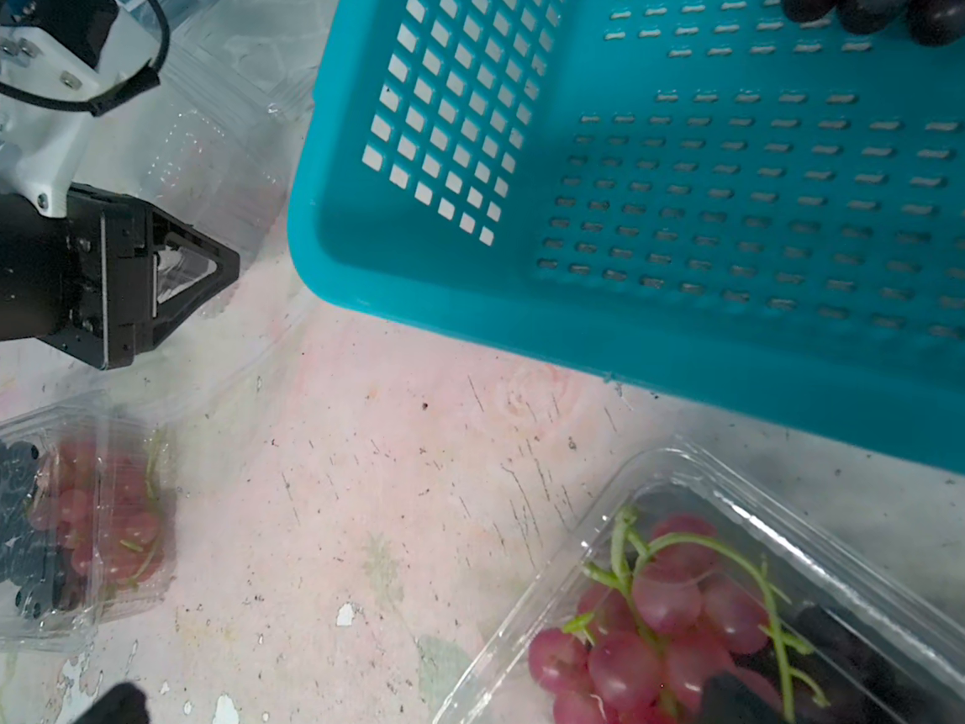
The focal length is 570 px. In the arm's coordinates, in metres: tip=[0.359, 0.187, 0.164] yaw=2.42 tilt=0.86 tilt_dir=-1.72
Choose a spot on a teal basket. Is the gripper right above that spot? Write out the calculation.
Teal basket: at (880, 242)
Going straight down, the gripper lands at: (576, 616)
Gap right in the picture ≈ 0.095 m
Gap up in the picture ≈ 0.114 m
Picture right, in the arm's axes = (cos(yaw), sin(yaw)) = (cos(2.42), sin(2.42)) = (-0.751, 0.661)
Picture up, in the arm's axes = (-sin(yaw), cos(yaw)) = (-0.661, -0.751)
Move = gap right × picture right + gap up × picture up = 0.095 × (-0.751, 0.661) + 0.114 × (-0.661, -0.751) = (-0.147, -0.023) m
New position = tip + move = (0.359, 0.187) + (-0.147, -0.023) = (0.212, 0.164) m
Length of the move = √((-0.147)² + (-0.023)²) = 0.149 m
Lined up (within 0.02 m)? 0.149 ≥ 0.02, so no
